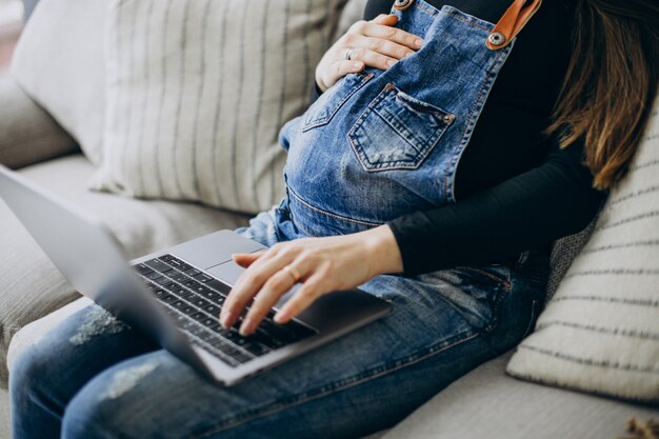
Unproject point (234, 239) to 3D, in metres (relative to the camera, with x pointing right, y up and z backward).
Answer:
(-0.15, -0.03, -1.08)

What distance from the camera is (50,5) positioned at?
6.03ft

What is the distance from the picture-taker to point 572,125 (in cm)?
94

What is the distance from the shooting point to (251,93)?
142 cm

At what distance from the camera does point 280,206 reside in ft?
3.84

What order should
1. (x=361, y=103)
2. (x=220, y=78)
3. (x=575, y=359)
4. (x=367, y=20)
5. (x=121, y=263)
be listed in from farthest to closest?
1. (x=220, y=78)
2. (x=367, y=20)
3. (x=361, y=103)
4. (x=575, y=359)
5. (x=121, y=263)

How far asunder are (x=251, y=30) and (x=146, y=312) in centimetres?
82

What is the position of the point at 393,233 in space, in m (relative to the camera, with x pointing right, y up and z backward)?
(0.08, -0.02, -0.89)

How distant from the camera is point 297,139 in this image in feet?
3.57

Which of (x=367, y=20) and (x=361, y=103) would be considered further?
(x=367, y=20)

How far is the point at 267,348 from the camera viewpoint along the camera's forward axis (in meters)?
0.80

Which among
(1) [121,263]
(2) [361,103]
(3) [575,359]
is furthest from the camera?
(2) [361,103]

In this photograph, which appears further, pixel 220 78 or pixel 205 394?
pixel 220 78

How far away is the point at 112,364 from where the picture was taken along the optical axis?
902 millimetres

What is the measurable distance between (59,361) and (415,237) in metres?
0.48

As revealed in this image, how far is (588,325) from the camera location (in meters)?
0.85

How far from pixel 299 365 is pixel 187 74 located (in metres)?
0.84

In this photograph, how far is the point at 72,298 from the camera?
129 cm

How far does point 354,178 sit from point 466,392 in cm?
32

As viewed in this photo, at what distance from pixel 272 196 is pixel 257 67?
10.3 inches

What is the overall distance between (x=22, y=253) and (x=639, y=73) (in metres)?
1.10

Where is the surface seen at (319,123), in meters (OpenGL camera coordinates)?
(-0.01, 0.14, -1.04)
